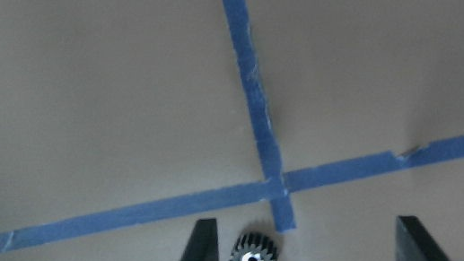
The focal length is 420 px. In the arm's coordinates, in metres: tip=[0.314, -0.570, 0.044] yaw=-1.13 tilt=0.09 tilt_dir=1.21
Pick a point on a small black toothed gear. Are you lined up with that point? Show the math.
Small black toothed gear: pixel (253, 254)
Spot straight below the gripper: (305, 205)
Error right in the picture: about -0.025 m
Error up in the picture: about -0.026 m
Picture right, in the arm's axes = (cos(yaw), sin(yaw)) = (cos(-1.13), sin(-1.13)) = (0.427, -0.904)
Picture up, in the arm's axes = (-sin(yaw), cos(yaw)) = (0.904, 0.427)
Move = error right * picture right + error up * picture up = -0.025 * (0.427, -0.904) + (-0.026) * (0.904, 0.427) = (-0.034, 0.011) m
New position = tip + move = (0.314, -0.570) + (-0.034, 0.011) = (0.280, -0.559) m
Distance to move = sqrt((-0.034)^2 + 0.011^2) = 0.036 m
Lined up (within 0.02 m)? 0.036 >= 0.02, so no
